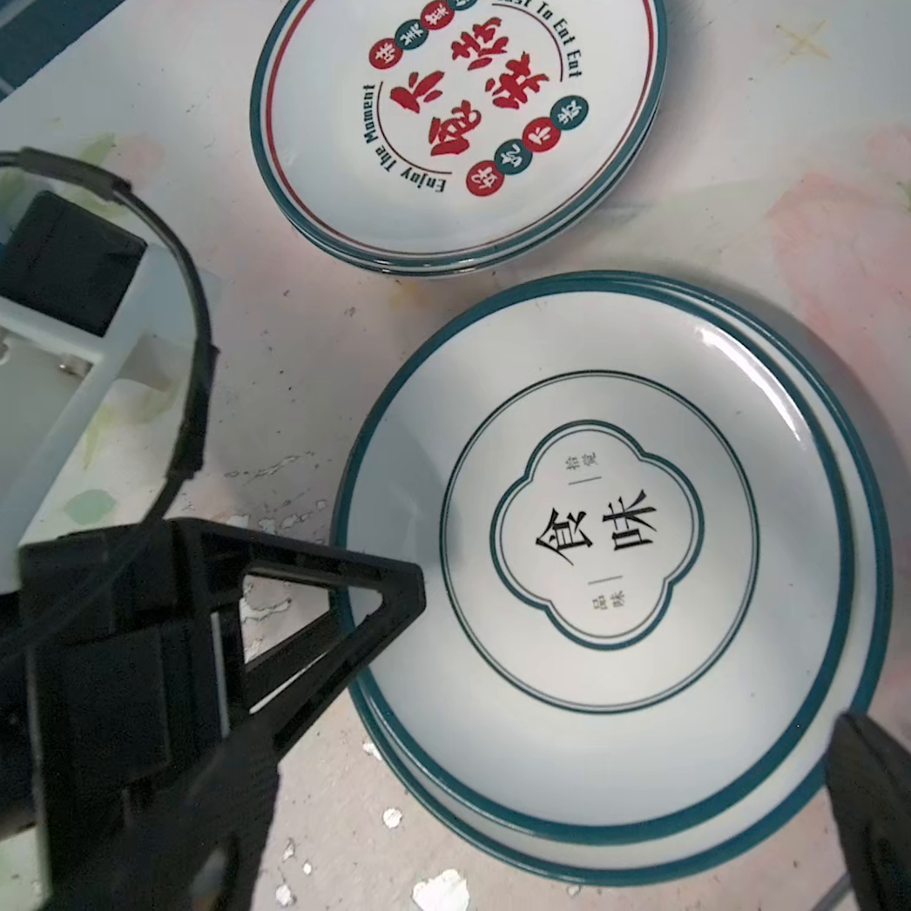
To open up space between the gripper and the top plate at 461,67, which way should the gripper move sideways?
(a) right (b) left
a

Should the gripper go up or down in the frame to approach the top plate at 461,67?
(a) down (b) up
b

